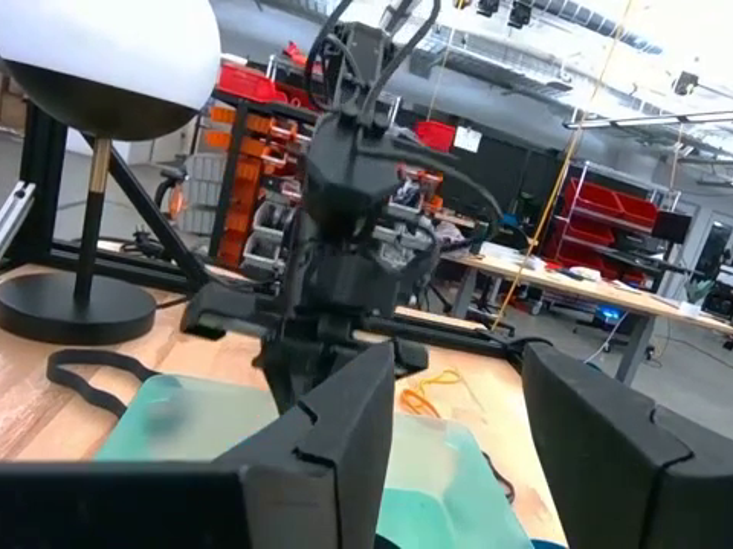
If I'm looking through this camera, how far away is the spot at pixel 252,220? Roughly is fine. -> 268 centimetres.
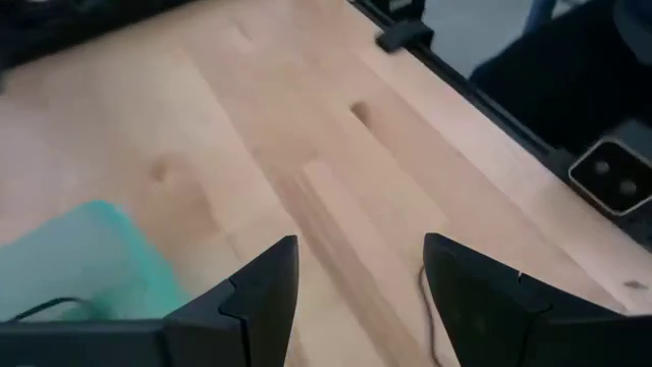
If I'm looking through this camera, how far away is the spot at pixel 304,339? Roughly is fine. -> 20 centimetres.
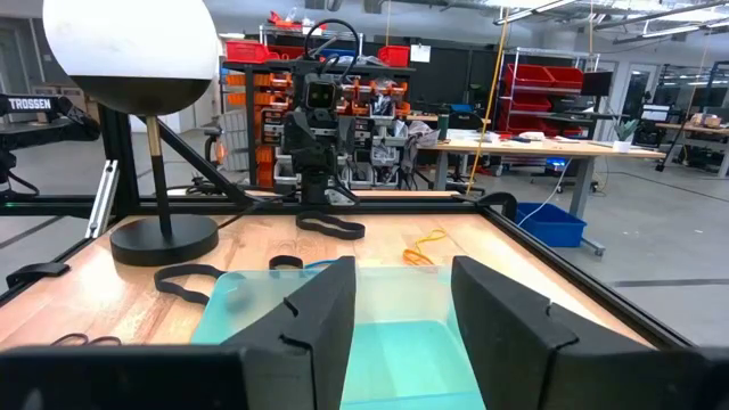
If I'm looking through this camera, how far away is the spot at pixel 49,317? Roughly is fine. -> 40 centimetres.
